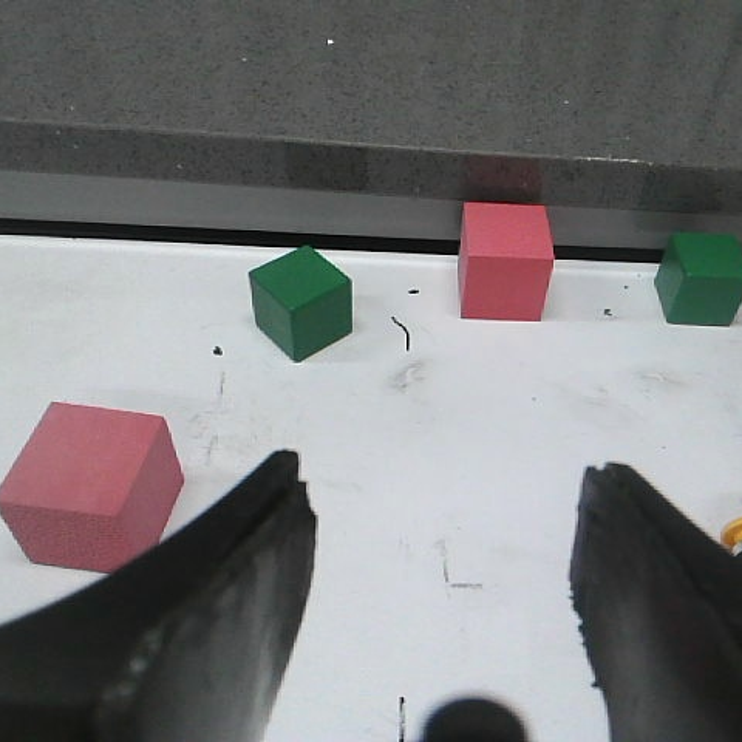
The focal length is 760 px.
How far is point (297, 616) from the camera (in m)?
0.111
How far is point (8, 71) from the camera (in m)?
0.545
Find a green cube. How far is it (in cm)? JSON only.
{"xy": [300, 294], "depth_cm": 47.8}
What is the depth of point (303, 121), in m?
0.536
